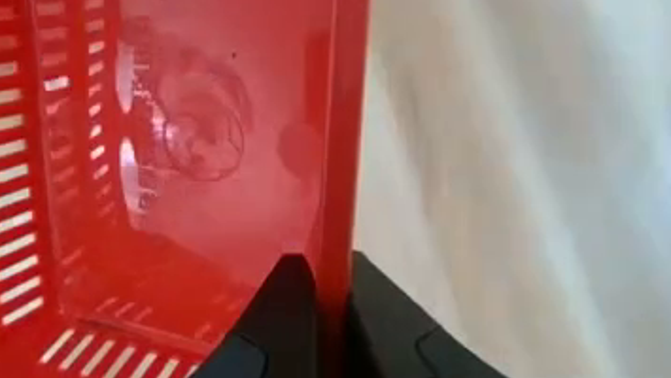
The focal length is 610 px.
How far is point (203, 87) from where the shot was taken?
165 millimetres

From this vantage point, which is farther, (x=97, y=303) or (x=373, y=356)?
(x=97, y=303)

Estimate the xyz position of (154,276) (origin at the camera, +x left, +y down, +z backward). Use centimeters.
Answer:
(5.5, 2.7, -18.1)

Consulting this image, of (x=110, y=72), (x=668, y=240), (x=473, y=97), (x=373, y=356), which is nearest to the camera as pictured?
(x=373, y=356)

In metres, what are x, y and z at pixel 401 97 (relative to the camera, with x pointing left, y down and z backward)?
(-0.027, -0.040, -0.272)

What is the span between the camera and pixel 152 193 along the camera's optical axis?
176 millimetres

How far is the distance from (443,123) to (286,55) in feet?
0.400

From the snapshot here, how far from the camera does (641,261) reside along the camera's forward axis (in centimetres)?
23.6

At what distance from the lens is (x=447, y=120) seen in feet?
0.869

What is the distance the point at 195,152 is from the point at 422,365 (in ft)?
0.383

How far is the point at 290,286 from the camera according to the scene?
90 mm

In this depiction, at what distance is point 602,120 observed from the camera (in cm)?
25.1

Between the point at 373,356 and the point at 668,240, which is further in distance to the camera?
the point at 668,240

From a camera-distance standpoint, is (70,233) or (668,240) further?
(668,240)

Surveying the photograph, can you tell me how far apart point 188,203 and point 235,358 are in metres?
0.113

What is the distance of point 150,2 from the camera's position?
162 mm

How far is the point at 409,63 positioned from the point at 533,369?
0.436ft

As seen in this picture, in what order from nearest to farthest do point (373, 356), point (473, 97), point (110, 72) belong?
point (373, 356)
point (110, 72)
point (473, 97)

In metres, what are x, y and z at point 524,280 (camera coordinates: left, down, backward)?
(-0.069, 0.034, -0.243)

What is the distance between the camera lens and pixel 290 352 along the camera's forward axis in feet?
0.226

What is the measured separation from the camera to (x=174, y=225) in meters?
0.177

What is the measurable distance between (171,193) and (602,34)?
0.185 m

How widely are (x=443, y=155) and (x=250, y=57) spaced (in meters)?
0.123
